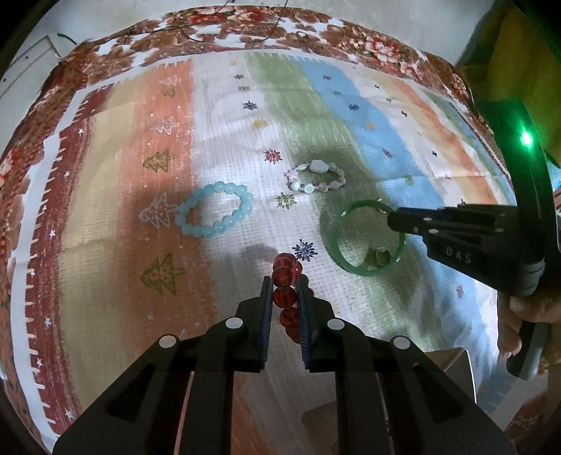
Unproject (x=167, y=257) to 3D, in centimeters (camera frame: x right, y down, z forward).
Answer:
(-10.4, 2.3, 17.2)

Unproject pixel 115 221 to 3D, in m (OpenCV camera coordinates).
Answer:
(-0.175, -0.011, 0.173)

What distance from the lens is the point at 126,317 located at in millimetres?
140

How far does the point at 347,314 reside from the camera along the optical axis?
18.2 cm

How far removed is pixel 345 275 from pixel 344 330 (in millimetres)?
133

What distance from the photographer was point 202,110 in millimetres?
260

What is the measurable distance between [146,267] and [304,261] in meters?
0.15

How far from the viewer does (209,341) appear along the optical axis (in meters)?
0.06

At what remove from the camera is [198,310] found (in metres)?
0.16

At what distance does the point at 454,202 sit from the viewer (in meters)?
0.29

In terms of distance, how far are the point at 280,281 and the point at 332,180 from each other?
0.17m

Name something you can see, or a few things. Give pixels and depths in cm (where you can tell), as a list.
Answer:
- striped tablecloth (367, 115): 33.3 cm
- light blue bead bracelet (214, 210)
- bangle (338, 254)
- small ring (378, 257)
- red bead bracelet (286, 295)
- pastel charm bracelet (316, 176)

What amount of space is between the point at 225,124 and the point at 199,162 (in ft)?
0.25

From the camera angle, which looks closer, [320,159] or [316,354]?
[316,354]

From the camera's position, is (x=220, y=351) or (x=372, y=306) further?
(x=372, y=306)

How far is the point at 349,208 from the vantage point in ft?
0.77

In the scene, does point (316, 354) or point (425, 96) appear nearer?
point (316, 354)

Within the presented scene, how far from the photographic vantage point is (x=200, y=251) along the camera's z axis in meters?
0.18
